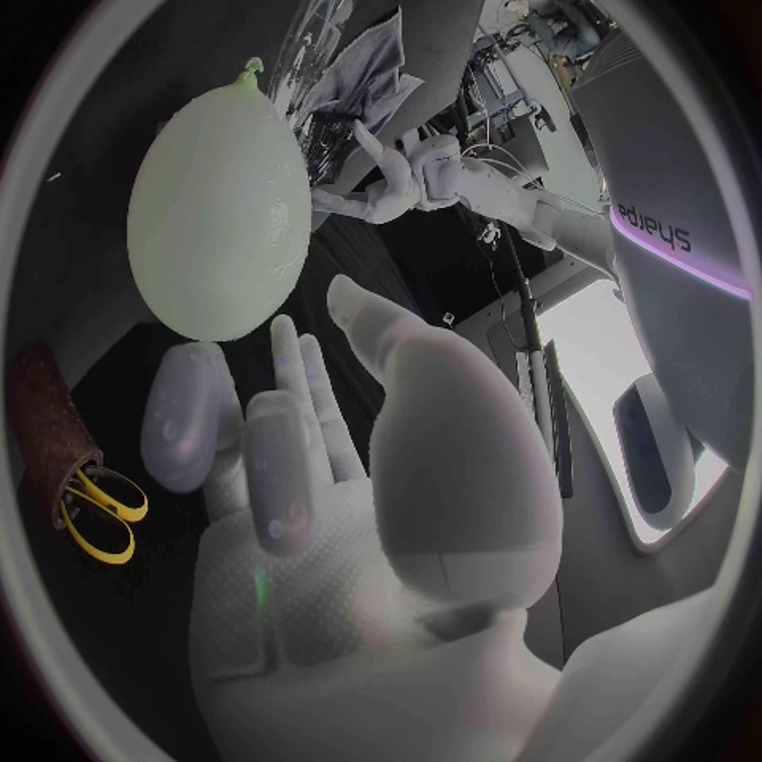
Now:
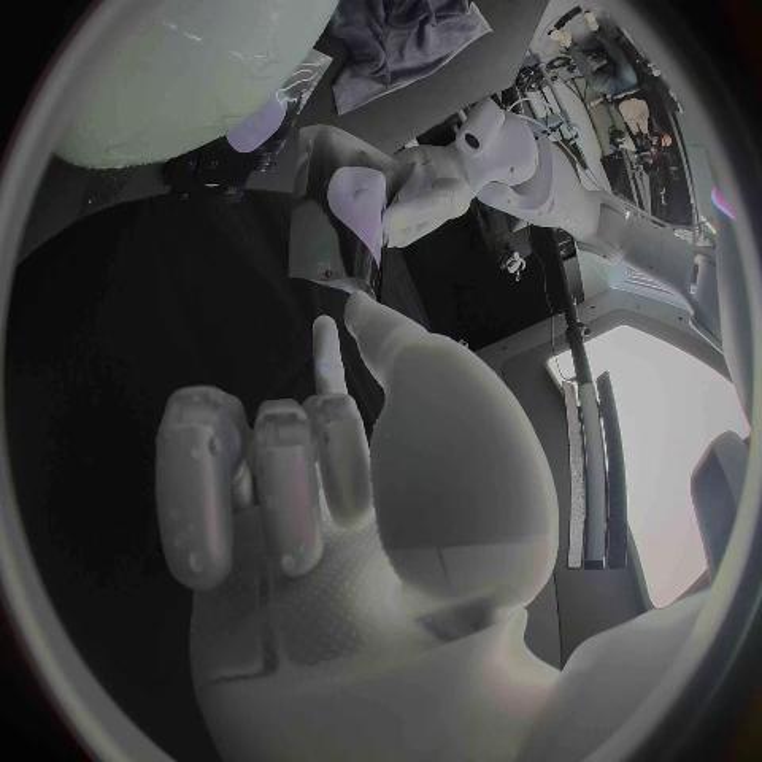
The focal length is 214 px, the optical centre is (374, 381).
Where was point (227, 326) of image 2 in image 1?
[239, 350]
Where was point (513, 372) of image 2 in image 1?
[497, 336]
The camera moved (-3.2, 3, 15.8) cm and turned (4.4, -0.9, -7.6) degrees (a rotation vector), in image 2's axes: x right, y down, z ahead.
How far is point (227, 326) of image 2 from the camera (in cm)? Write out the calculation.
Same point in image 1: (239, 350)
Lens distortion: too large to triangulate
Depth by eye: about 53.0 cm
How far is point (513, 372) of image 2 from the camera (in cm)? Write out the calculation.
Same point in image 1: (497, 336)
Lens distortion: too large to triangulate
Depth by eye: about 201.5 cm
